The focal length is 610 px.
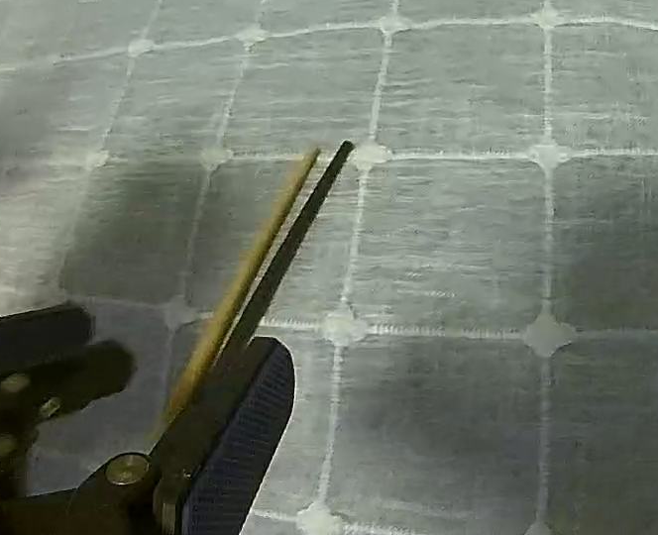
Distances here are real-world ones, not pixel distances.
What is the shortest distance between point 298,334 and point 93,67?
20.5 centimetres

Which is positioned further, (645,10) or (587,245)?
(645,10)

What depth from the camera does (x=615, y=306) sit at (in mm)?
186

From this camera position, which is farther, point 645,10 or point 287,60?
point 287,60

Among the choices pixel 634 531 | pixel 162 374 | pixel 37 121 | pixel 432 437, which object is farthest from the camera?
pixel 37 121

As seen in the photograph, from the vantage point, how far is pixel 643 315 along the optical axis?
18.1 centimetres

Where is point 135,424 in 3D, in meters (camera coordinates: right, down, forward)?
(-0.080, 0.063, 0.232)

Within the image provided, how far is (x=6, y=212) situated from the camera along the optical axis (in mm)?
300

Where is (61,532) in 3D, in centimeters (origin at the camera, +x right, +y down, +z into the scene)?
(-4.2, 4.0, 8.0)

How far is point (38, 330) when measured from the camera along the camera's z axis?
18.4cm

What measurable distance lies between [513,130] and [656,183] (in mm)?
59

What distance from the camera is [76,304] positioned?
0.262 m

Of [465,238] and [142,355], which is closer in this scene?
[465,238]

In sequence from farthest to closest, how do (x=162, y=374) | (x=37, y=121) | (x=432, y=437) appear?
(x=37, y=121) > (x=162, y=374) > (x=432, y=437)

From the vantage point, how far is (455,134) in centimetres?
23.0

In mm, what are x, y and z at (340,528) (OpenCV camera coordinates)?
(0, 87, 192)

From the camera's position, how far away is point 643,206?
0.637 feet

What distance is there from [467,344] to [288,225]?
85mm

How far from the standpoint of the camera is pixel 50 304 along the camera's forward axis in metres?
0.267

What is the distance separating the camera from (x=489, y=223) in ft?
0.697

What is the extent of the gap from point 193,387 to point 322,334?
5.6 cm

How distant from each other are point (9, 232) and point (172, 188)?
10.7cm

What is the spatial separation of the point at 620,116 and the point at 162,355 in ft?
0.667
